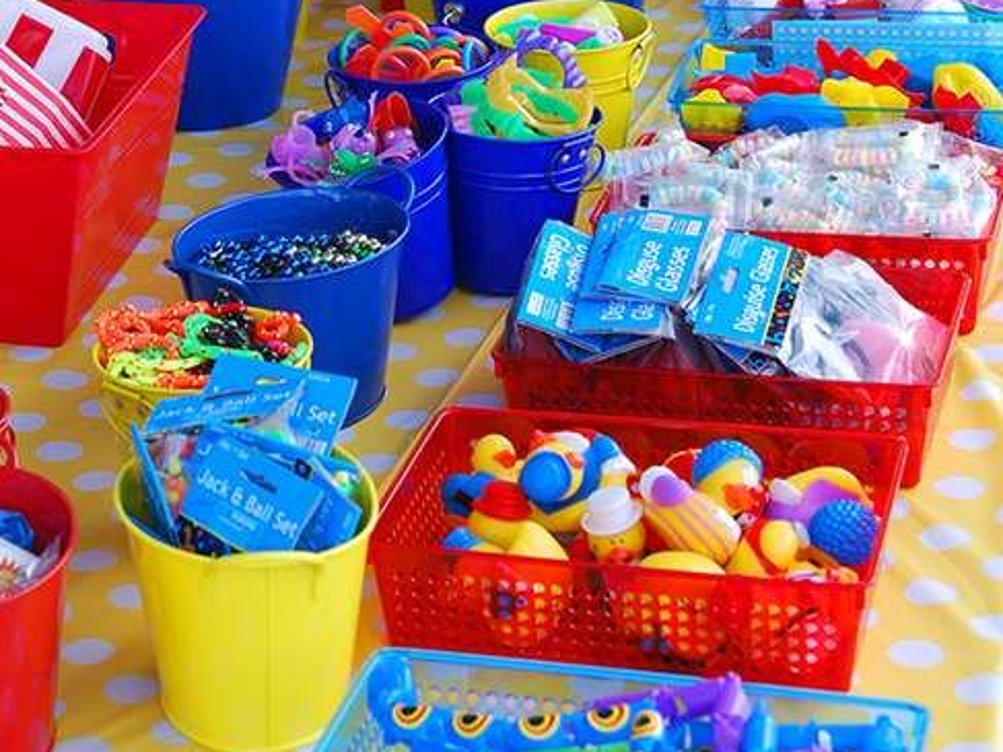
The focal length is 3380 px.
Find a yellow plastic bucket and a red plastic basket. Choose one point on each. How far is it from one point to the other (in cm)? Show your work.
Yellow plastic bucket: at (248, 631), depth: about 148.7 cm
Red plastic basket: at (620, 594), depth: about 153.8 cm
Gap in the image plane: about 16.8 cm
Depth gap = 153.8 - 148.7 = 5.1 cm
Straight-line distance = sqrt(gap in the image plane^2 + depth gap^2) = sqrt(16.8^2 + 5.1^2) = 17.6 cm
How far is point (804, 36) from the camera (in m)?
2.181
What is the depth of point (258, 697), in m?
1.515
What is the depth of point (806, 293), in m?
1.770
